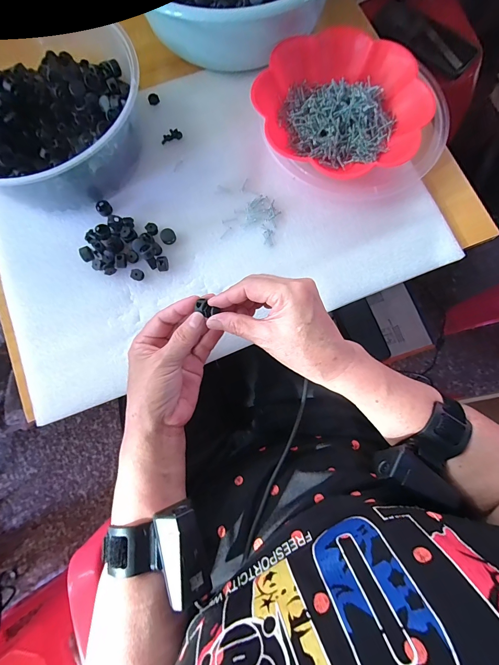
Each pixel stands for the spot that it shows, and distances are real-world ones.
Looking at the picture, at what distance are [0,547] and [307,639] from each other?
1.006 meters

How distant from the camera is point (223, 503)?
0.319m

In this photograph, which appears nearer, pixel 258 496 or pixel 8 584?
pixel 258 496

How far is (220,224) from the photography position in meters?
0.389

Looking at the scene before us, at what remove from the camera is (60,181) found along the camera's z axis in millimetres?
346

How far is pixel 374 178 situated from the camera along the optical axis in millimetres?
385

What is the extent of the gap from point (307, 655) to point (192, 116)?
53.8 cm

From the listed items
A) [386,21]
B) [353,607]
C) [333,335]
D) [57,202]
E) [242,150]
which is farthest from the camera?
[386,21]

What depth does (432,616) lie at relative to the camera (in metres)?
0.164

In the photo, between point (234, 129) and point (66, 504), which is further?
point (66, 504)

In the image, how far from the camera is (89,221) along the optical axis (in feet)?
1.287

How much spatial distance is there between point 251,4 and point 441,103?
0.259 meters

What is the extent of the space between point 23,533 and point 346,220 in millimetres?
1038

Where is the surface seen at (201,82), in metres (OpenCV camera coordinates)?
(-0.066, -0.343, 0.428)

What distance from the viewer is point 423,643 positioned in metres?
0.156

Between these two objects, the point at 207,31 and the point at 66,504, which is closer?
the point at 207,31

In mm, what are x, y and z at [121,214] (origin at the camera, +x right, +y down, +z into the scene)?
(-160, -147, 390)

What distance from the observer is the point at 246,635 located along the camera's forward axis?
7.28 inches

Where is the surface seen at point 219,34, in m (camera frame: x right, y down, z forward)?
(-0.037, -0.368, 0.386)

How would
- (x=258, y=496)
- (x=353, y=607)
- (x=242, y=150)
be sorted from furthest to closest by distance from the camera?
(x=242, y=150) → (x=258, y=496) → (x=353, y=607)

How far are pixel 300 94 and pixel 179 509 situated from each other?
1.618 feet

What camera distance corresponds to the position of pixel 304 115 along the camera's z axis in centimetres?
39.6

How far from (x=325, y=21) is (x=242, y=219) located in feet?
1.331
